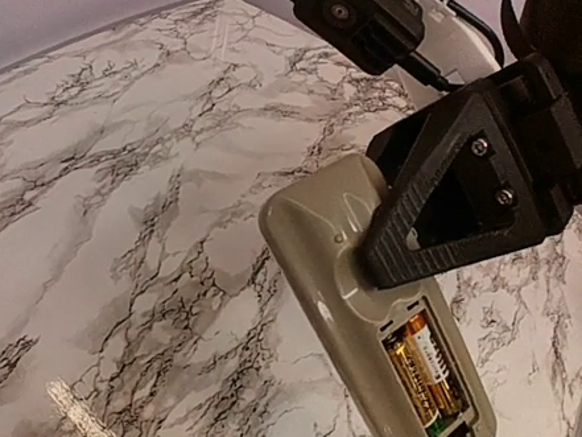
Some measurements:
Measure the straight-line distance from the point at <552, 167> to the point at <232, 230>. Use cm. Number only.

26.1

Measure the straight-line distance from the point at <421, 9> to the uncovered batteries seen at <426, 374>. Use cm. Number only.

14.3

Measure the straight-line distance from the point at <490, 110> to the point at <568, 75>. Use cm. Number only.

8.9

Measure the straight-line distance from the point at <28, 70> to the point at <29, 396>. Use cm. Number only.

38.8

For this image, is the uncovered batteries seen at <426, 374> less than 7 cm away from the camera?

no

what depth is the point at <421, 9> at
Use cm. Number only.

16.8

